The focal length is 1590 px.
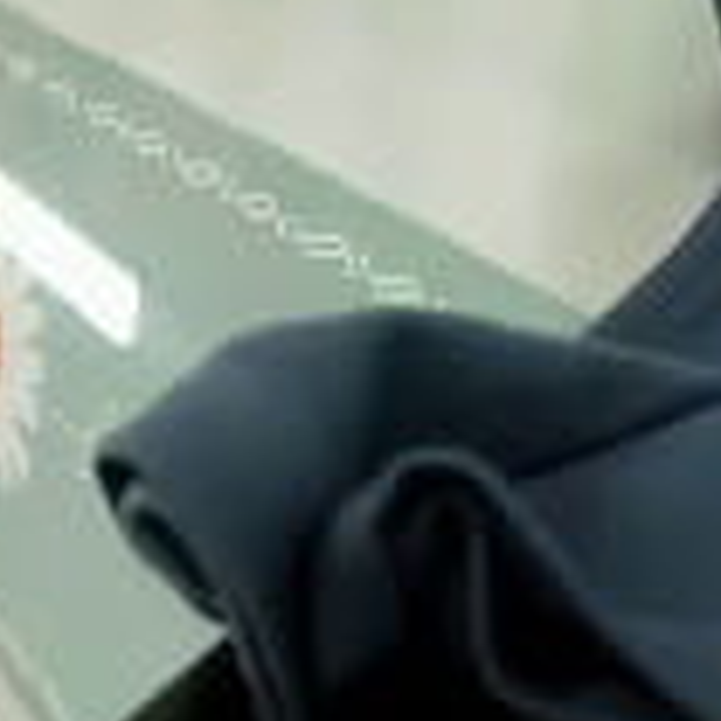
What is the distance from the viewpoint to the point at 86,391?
2.030ft

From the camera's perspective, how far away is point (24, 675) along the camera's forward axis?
2.316ft

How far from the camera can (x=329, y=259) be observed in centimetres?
46.6

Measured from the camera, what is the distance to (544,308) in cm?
39.0

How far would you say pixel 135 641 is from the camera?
603 millimetres

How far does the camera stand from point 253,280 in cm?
50.2
